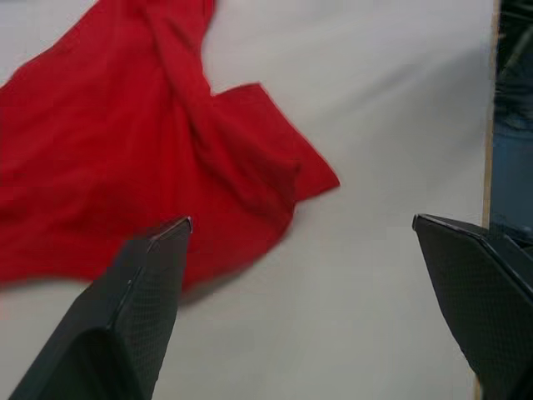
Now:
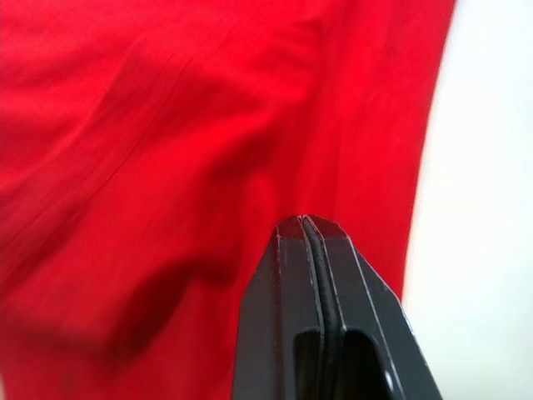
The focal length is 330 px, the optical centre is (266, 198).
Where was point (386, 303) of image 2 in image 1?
on the gripper
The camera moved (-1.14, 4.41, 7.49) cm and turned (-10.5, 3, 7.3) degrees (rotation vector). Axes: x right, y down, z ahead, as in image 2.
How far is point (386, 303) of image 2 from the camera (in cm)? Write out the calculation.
Same point in image 1: it moves with the camera, so can't triangulate
Estimated depth: about 6.1 cm
